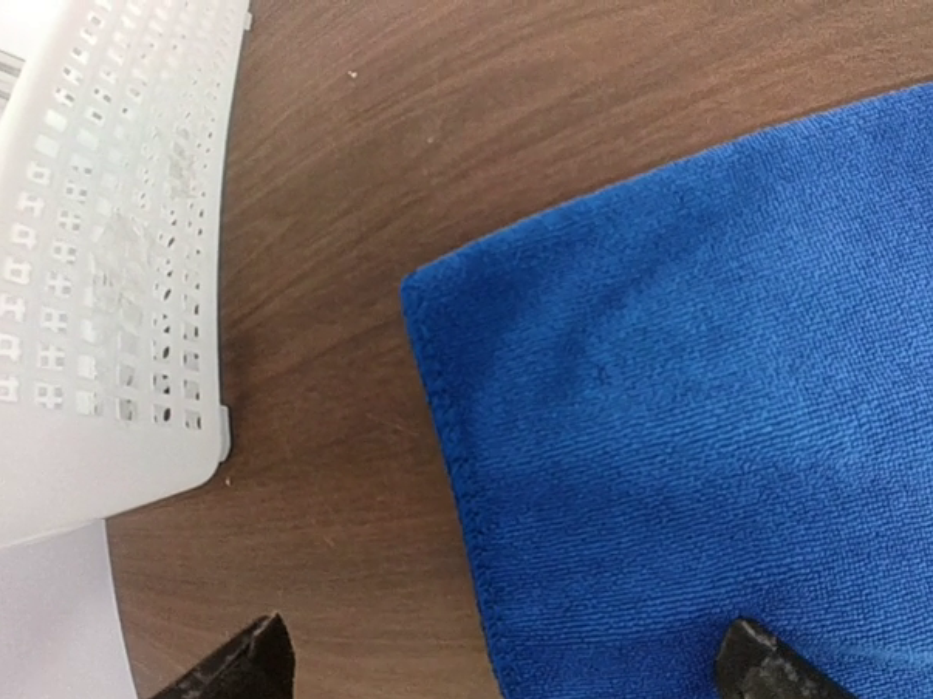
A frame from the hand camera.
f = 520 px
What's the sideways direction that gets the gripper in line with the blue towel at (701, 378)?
right

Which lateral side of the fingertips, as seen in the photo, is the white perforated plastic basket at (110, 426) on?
left

